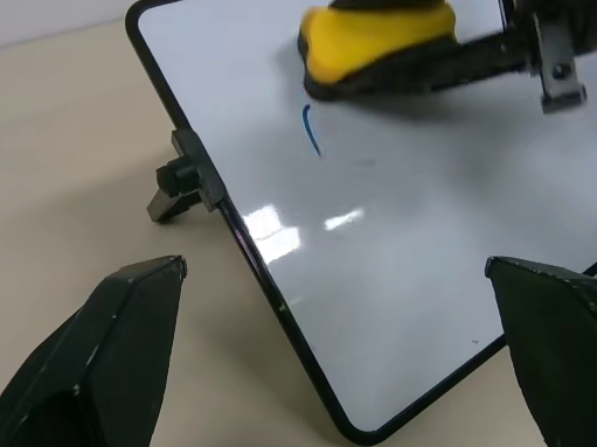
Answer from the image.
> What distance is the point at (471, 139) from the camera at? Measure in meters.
~0.221 m
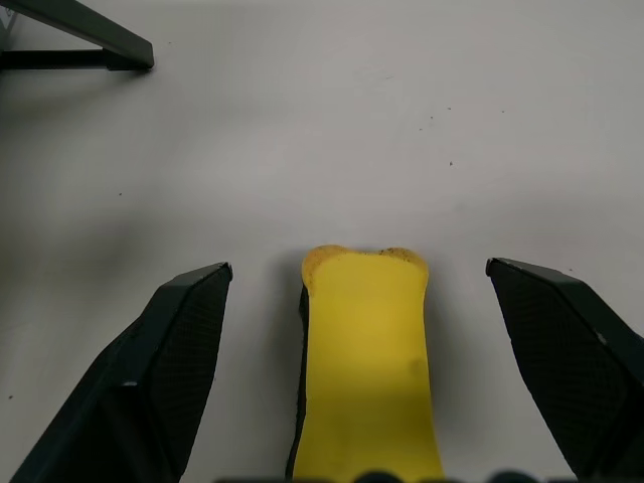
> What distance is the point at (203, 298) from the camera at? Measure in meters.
~0.084 m
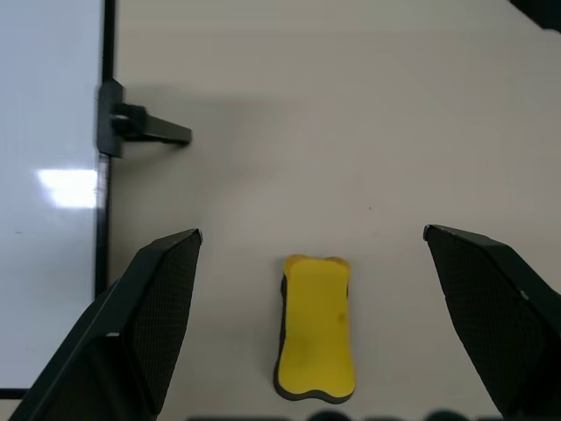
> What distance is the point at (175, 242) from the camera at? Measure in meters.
~0.083 m
